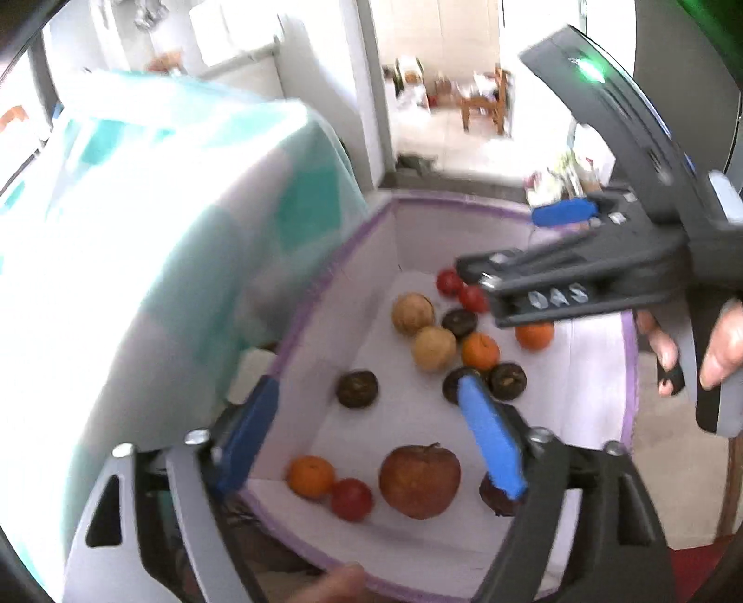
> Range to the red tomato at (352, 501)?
Approximately 20.4 centimetres.
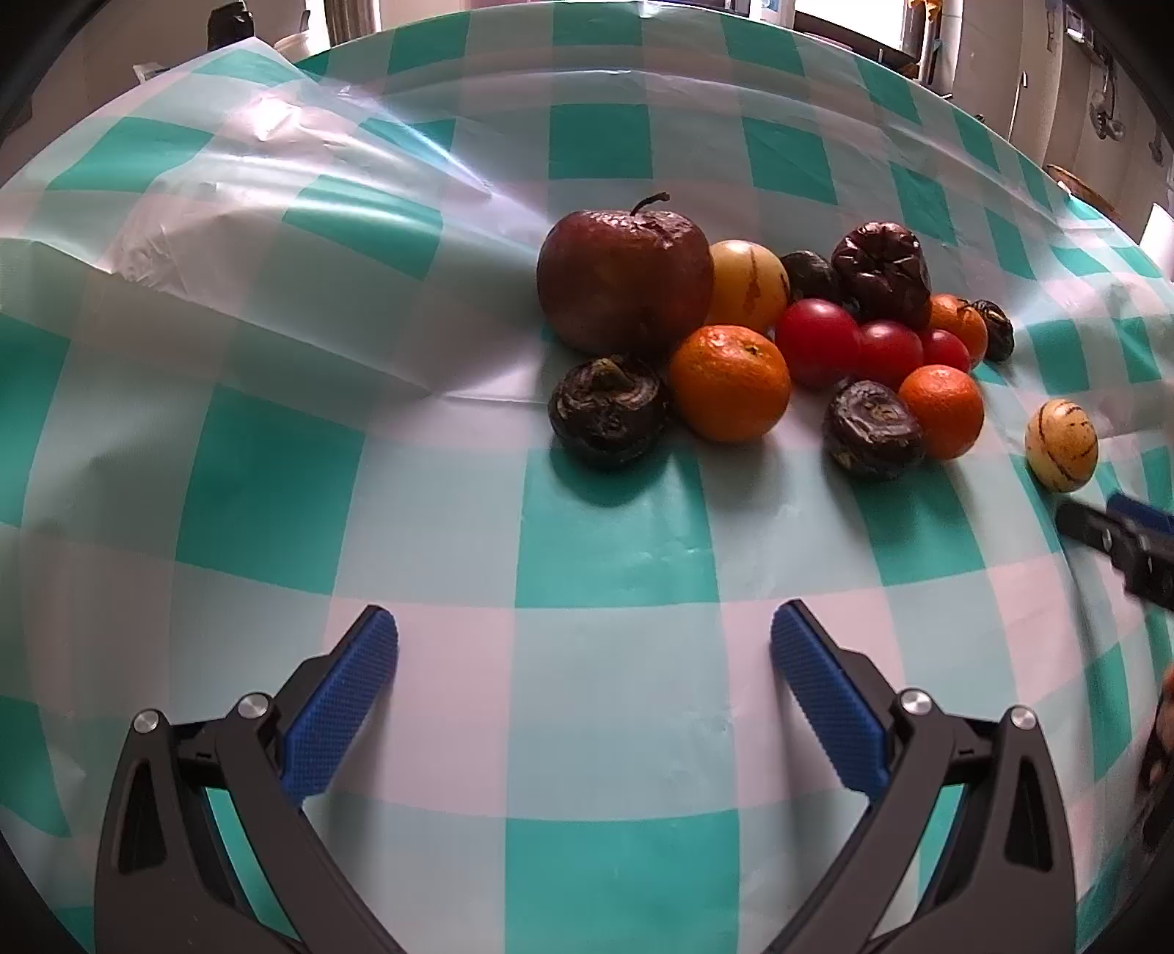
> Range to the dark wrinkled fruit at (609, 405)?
Approximately 13.4 centimetres.
